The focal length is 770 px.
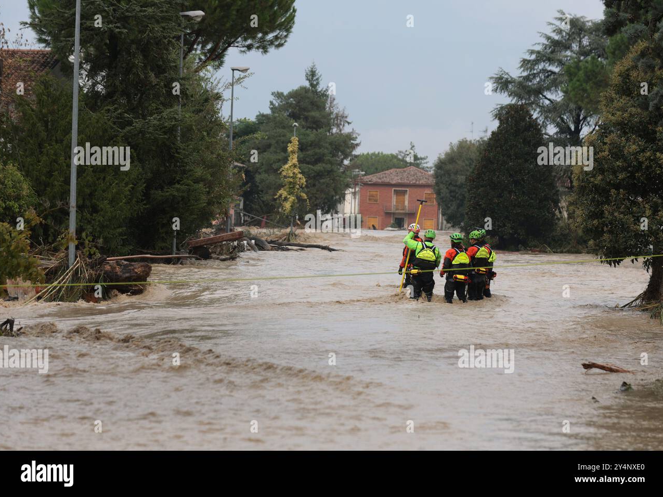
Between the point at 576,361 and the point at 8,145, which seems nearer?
the point at 576,361

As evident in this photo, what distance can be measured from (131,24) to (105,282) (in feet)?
33.7

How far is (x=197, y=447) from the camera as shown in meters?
6.31

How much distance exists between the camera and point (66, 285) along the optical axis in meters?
16.8

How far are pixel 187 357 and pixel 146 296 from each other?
27.0 feet

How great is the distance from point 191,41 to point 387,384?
28.4 metres

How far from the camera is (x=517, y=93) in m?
51.4

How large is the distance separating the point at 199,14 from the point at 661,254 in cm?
1607

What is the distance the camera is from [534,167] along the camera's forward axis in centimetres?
4582

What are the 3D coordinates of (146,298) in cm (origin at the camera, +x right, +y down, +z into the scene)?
(-434, 118, 1816)

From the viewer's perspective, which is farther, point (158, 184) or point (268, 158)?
point (268, 158)

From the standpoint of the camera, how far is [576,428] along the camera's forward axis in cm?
711

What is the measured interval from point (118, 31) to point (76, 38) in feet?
19.1

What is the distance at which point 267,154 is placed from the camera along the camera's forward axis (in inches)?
2926

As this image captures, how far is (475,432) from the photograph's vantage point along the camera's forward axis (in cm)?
692

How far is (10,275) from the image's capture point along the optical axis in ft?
43.9

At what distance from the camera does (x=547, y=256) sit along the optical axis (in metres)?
41.4

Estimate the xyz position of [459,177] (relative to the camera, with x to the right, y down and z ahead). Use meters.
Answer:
(12.53, -6.95, 75.79)

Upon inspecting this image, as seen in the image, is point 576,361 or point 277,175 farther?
point 277,175
